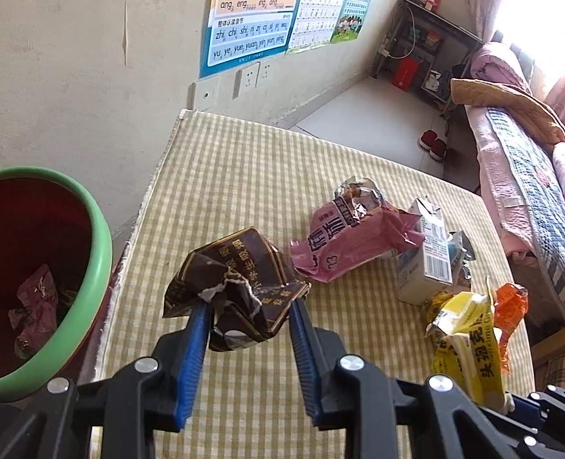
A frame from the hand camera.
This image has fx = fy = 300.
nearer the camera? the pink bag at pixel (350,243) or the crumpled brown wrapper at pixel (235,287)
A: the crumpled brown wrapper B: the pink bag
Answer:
A
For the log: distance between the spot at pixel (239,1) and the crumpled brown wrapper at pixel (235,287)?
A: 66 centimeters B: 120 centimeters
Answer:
A
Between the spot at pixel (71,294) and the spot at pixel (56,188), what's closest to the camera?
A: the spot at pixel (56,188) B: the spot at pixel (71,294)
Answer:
A
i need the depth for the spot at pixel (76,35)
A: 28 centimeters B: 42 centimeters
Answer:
A
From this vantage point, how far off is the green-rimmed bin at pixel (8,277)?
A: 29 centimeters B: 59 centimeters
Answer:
A
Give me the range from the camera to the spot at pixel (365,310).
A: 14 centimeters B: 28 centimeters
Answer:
B
